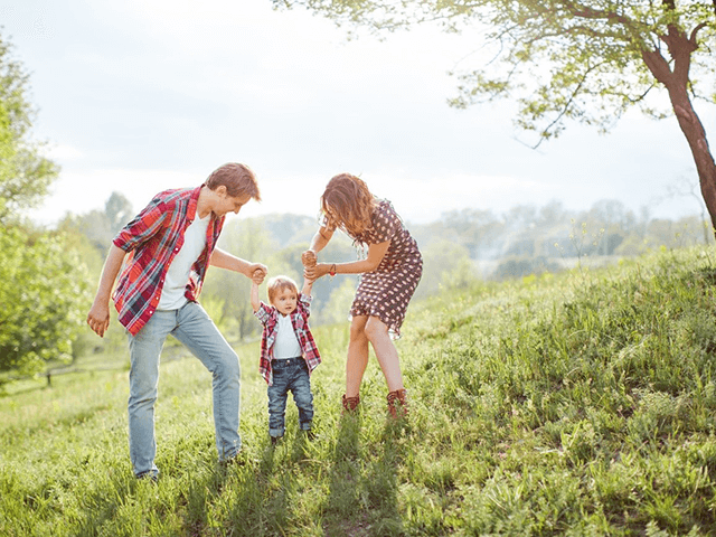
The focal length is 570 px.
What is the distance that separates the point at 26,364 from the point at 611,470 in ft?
56.0

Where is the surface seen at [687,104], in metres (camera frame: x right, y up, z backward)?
(4.04, 2.01, -7.02)

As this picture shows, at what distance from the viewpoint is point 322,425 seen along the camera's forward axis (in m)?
4.82

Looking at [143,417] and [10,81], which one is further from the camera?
[10,81]

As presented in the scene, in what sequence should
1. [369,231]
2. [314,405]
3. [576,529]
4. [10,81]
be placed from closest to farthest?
[576,529]
[369,231]
[314,405]
[10,81]

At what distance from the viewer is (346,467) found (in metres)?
4.05

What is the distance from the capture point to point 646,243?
316 inches

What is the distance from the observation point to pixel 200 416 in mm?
6598

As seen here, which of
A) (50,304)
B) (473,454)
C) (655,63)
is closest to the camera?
(473,454)

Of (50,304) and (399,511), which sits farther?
(50,304)

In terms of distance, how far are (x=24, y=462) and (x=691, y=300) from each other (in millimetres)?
7224

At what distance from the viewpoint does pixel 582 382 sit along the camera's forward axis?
434 cm

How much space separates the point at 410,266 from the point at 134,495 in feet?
9.18

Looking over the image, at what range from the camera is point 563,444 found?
11.9 ft

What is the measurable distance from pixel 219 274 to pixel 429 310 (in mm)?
39199

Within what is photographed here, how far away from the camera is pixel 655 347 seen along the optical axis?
4.44 m

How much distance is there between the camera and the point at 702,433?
349 centimetres

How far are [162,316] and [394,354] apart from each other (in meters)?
1.85

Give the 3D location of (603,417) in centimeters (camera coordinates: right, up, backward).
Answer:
(163, -99, -380)

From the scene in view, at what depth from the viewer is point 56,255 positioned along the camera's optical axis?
55.8 ft

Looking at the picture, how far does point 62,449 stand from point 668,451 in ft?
21.5

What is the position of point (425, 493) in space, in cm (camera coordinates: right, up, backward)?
(42, -140, -355)

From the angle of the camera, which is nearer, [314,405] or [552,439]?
[552,439]
